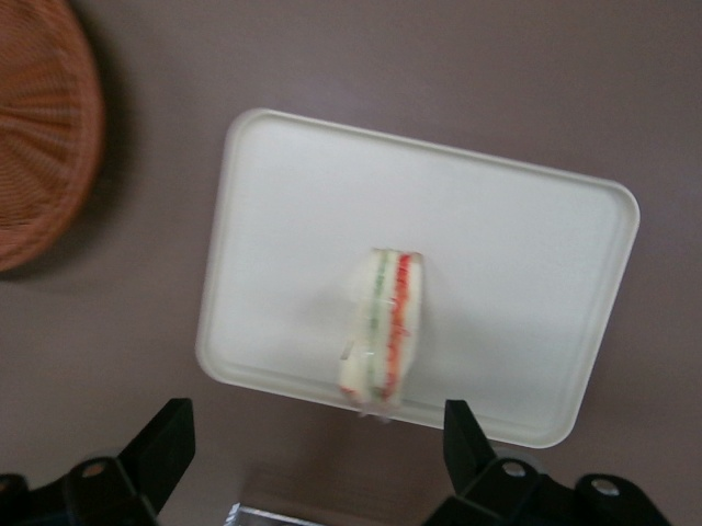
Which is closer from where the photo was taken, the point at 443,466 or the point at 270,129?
the point at 270,129

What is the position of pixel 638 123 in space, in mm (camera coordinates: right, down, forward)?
(255, -130, 378)

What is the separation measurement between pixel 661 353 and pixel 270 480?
0.418 metres

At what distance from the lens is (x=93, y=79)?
0.340 metres

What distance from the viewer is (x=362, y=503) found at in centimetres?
45.4

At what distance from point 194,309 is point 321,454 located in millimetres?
200

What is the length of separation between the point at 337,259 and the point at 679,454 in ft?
1.301

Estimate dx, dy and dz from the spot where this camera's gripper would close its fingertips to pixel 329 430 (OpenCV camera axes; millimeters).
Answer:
(-13, 115, 278)

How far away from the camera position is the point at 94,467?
4.11 inches

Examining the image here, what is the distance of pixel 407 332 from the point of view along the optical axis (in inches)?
14.10

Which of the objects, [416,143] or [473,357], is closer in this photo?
[416,143]

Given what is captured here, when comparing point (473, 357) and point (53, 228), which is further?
point (473, 357)

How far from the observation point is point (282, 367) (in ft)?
1.414

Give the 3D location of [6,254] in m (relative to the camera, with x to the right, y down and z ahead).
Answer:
(-0.306, -0.012, 0.372)

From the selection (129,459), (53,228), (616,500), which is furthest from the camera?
(53,228)

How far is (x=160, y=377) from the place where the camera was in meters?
0.440

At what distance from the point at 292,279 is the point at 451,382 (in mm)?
189

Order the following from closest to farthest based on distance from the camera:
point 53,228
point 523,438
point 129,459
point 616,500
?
point 616,500
point 129,459
point 53,228
point 523,438

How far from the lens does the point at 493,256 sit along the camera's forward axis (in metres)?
0.403

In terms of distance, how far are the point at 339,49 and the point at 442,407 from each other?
0.356m

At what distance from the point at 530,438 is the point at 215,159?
41.5 centimetres

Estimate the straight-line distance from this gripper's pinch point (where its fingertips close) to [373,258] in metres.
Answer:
0.248

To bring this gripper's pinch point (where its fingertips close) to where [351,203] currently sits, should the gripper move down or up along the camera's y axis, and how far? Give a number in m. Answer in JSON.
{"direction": "up", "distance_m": 0.114}

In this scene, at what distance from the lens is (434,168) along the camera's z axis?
0.392 metres

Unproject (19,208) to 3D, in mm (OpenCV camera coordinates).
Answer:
(-317, -57, 400)

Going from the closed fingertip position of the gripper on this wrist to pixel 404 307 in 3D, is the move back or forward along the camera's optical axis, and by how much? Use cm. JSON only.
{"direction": "forward", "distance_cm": 20.6}

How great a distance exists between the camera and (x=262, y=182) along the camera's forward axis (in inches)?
15.75
